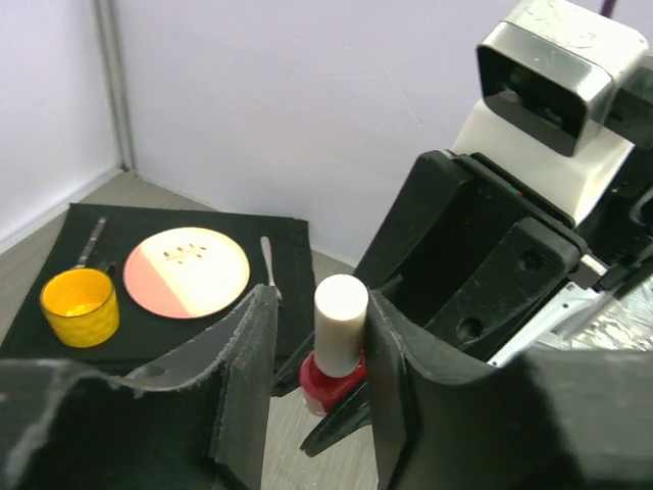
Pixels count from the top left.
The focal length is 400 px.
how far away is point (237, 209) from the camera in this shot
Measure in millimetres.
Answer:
around 906 millimetres
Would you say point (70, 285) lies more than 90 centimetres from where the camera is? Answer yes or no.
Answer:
no
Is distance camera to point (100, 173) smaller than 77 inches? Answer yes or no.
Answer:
yes
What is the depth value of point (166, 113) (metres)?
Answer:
around 0.808 metres
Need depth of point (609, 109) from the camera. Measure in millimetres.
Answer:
around 122 millimetres
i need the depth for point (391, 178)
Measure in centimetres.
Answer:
around 73.4 centimetres
